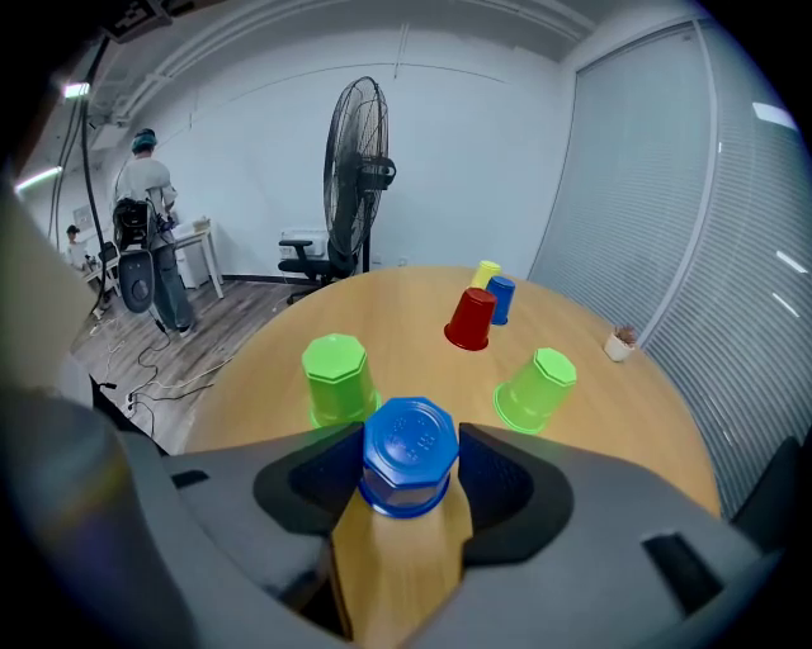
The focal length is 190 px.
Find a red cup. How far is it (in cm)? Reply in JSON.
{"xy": [470, 325], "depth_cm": 25.9}
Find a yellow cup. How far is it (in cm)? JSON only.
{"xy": [489, 269], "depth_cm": 39.3}
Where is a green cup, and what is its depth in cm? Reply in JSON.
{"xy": [525, 402], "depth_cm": 16.6}
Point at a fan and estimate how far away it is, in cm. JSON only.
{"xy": [359, 170], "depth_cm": 64.6}
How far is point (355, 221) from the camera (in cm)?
83.4
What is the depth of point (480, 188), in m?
1.28
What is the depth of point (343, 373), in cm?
12.3
